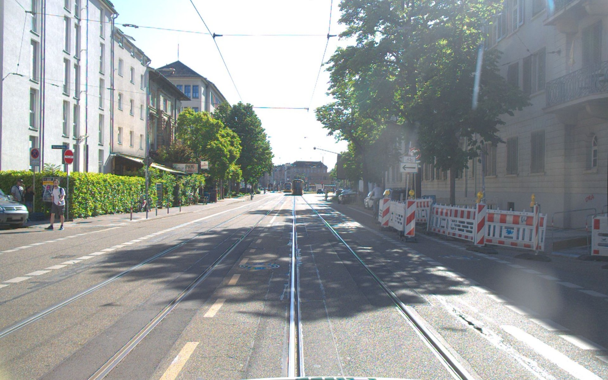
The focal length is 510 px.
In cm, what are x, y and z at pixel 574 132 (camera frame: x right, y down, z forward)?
(1021, -200, 1962)

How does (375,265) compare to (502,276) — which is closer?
(502,276)

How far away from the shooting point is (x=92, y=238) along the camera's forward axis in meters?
15.3

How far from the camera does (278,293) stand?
24.5ft

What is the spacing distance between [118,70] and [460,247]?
38.1 m

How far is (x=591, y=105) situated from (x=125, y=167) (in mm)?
39303

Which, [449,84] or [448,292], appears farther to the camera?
[449,84]

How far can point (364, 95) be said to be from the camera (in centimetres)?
2427

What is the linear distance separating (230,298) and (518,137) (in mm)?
20362

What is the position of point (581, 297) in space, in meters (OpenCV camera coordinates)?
(3.97, 1.53, 7.46)

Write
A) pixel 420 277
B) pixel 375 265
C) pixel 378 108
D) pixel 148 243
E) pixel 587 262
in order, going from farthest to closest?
pixel 378 108
pixel 148 243
pixel 587 262
pixel 375 265
pixel 420 277

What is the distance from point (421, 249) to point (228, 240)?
17.9 ft

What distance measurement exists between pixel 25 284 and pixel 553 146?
19411 mm

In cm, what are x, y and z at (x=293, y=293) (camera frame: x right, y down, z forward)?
(-23, 151, 762)

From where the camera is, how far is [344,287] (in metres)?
8.02

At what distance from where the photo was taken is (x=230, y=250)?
12726 mm

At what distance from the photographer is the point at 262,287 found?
786cm

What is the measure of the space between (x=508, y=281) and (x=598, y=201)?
11.6m

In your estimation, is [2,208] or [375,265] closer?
[375,265]

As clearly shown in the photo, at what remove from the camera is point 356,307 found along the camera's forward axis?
6.64 m

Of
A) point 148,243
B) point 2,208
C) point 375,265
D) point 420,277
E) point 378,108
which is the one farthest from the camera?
point 378,108

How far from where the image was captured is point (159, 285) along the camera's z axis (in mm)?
7881

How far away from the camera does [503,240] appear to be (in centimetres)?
1484
